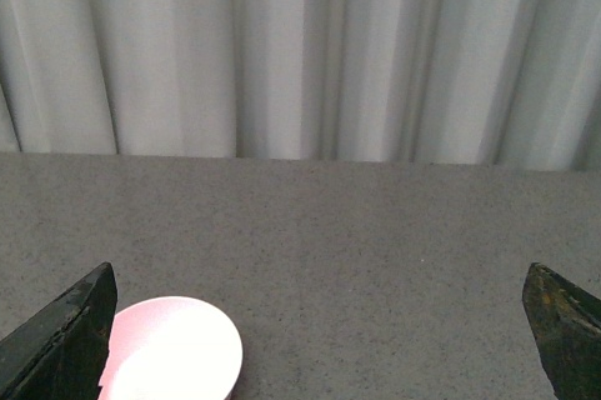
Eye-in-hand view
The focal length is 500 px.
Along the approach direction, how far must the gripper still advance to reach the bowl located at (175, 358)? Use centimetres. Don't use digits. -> Twenty centimetres.
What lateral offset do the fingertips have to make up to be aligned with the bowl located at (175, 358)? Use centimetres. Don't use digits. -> Left: nine centimetres.
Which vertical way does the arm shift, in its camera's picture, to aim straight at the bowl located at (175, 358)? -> Down.
